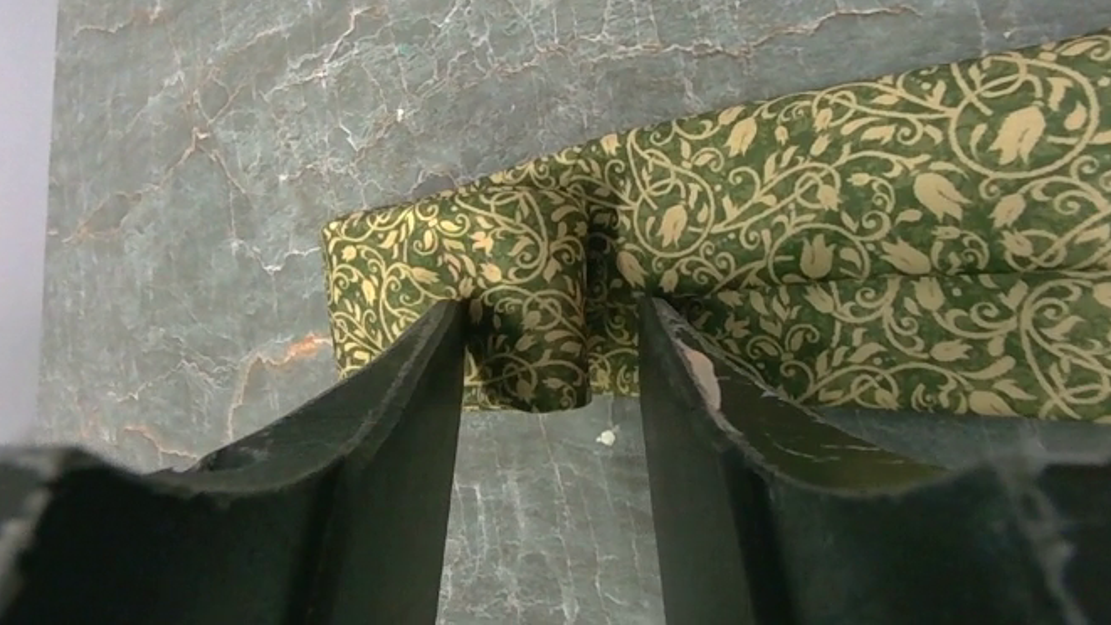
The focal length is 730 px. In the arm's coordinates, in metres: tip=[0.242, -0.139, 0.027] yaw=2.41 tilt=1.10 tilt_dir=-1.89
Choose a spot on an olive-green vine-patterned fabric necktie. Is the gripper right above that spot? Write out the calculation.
Olive-green vine-patterned fabric necktie: at (945, 237)
Spot straight below the gripper: (548, 317)
Error right in the image ~ 0.073 m
Error up in the image ~ 0.013 m
Image right, in the arm's axes = (cos(yaw), sin(yaw)) = (cos(2.41), sin(2.41)) = (-0.744, 0.668)
Image up, in the arm's axes = (-sin(yaw), cos(yaw)) = (-0.668, -0.744)
Move = error right * image right + error up * image up = 0.073 * (-0.744, 0.668) + 0.013 * (-0.668, -0.744) = (-0.063, 0.039) m
Target = tip + move = (0.242, -0.139) + (-0.063, 0.039) = (0.179, -0.100) m
Distance to move = sqrt((-0.063)**2 + 0.039**2) = 0.074 m
Lined up (within 0.02 m)? 0.074 >= 0.02, so no
